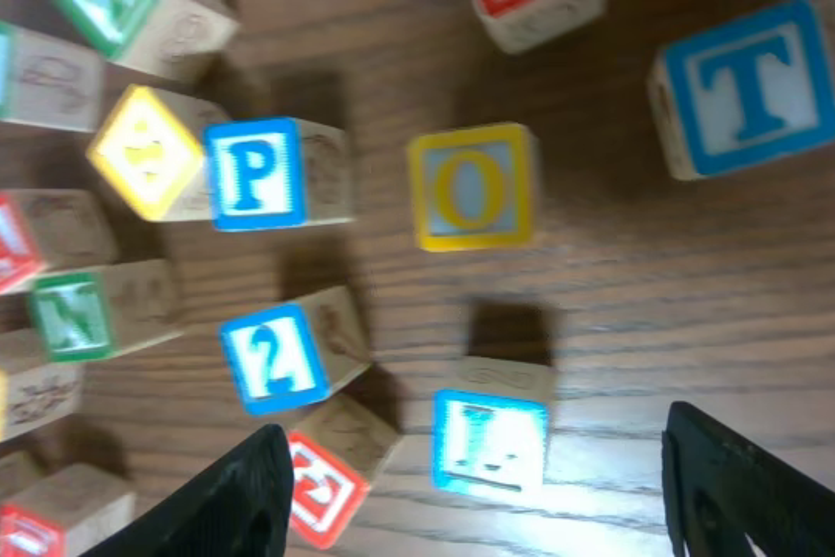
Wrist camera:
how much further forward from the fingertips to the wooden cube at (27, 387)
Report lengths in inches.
3.2 inches
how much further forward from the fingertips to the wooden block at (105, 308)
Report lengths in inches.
2.8 inches
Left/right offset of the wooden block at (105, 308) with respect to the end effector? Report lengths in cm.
Left: 11.8 centimeters
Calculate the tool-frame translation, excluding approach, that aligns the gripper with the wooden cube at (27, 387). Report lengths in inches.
Left: 6.5 inches; down: 1.8 inches
